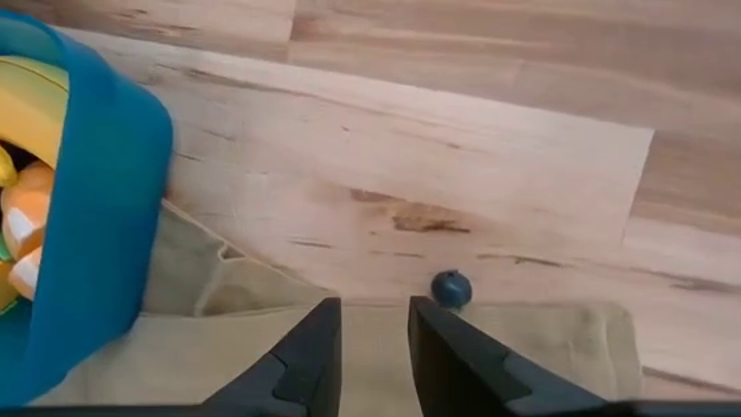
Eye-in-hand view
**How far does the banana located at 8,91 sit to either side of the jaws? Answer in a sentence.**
The left/right gap between the gripper fingers and the banana located at 8,91 measures 13.7 centimetres to the left.

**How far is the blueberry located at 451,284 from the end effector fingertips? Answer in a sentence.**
The straight-line distance between the gripper tips and the blueberry located at 451,284 is 6.6 centimetres.

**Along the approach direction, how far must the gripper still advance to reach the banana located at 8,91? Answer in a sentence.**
The gripper's remaining advance to be level with the banana located at 8,91 is 7.7 centimetres.

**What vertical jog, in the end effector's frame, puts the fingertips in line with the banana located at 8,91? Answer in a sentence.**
On the wrist cam picture, the banana located at 8,91 is away from where the fingers aim, vertically, by 5.2 centimetres up.

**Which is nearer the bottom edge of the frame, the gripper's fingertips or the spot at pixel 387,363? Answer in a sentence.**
The spot at pixel 387,363 is closer to the bottom edge than the gripper's fingertips.

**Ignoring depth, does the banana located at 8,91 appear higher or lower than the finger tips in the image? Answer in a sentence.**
In the image, the banana located at 8,91 appears higher than the finger tips.

